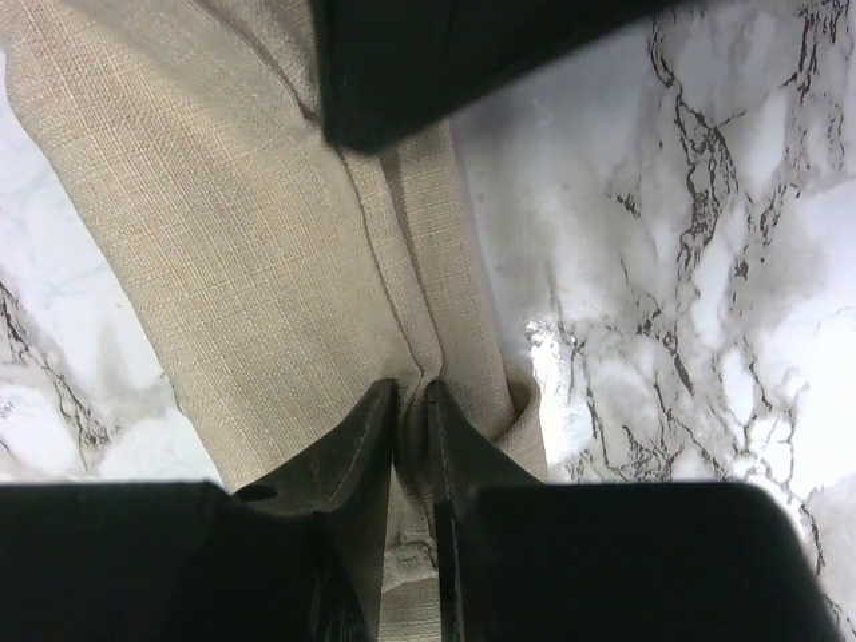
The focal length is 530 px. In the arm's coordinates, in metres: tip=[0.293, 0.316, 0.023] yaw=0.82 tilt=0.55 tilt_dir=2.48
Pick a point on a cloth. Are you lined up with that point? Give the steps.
Cloth: pixel (296, 270)
Where the gripper would land: (410, 393)
Gap right in the picture: about -0.028 m
Gap up in the picture: about 0.036 m
Picture right, in the arm's axes = (cos(yaw), sin(yaw)) = (cos(0.82), sin(0.82)) = (0.682, 0.731)
Picture up, in the arm's axes = (-sin(yaw), cos(yaw)) = (-0.731, 0.682)
Move = gap right * picture right + gap up * picture up = -0.028 * (0.682, 0.731) + 0.036 * (-0.731, 0.682) = (-0.045, 0.004) m
New position = tip + move = (0.293, 0.316) + (-0.045, 0.004) = (0.248, 0.320) m
Length of the move = sqrt((-0.045)^2 + 0.004^2) = 0.045 m
Lined up (within 0.02 m)? 0.045 >= 0.02, so no
